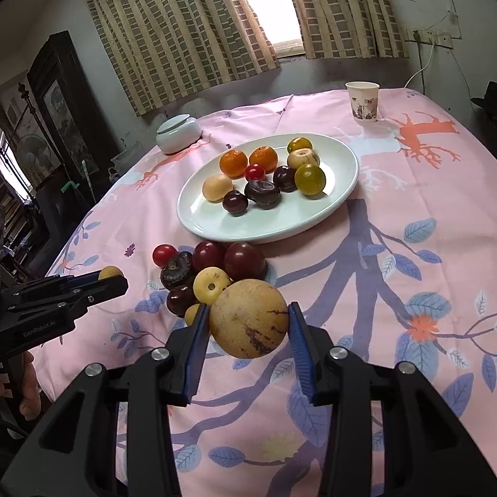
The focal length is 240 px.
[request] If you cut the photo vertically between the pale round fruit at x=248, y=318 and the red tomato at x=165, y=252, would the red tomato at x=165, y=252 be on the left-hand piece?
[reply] yes
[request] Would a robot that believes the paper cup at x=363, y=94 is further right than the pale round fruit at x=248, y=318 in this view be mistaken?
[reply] no
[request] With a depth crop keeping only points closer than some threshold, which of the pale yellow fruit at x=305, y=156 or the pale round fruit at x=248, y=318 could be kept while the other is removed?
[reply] the pale round fruit
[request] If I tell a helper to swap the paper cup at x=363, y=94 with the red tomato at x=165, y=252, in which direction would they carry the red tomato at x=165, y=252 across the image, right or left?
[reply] right
